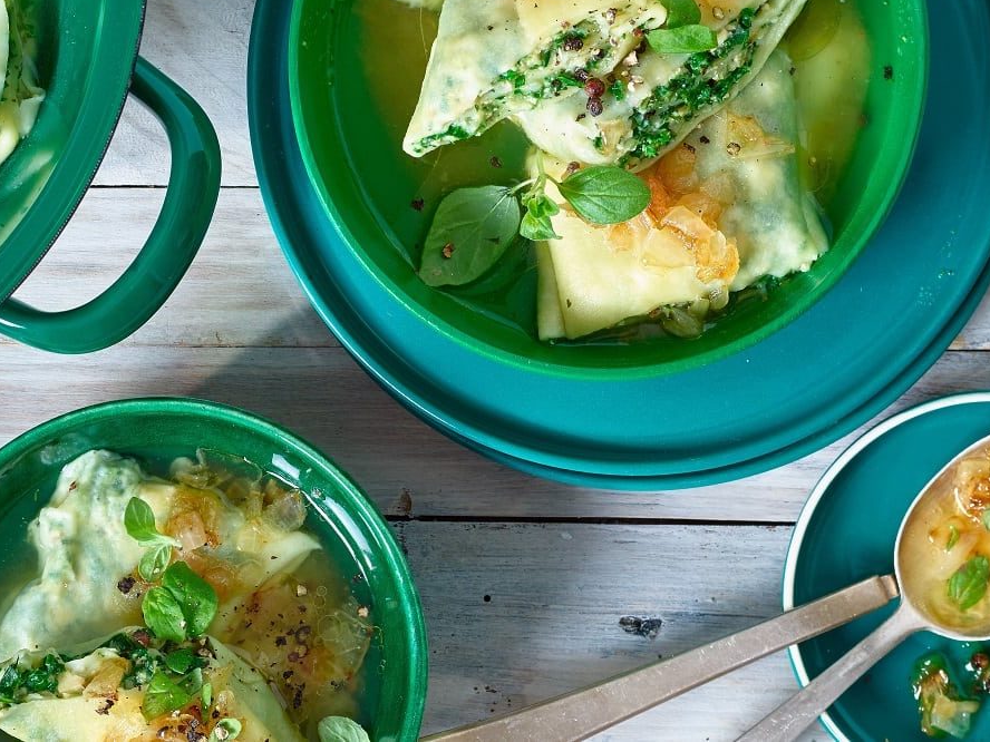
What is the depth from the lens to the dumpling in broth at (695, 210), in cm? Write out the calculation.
Opposite edges: (538, 337), (797, 159)
Physical size across the view ≈ 9.2 cm
Apparent size = √((797 - 538)² + (337 - 159)²) = 314 px
Focal length ≈ 2230 px
Depth = focal length × physical size / apparent size = 2230 × 9.2 / 314 = 65.3 cm
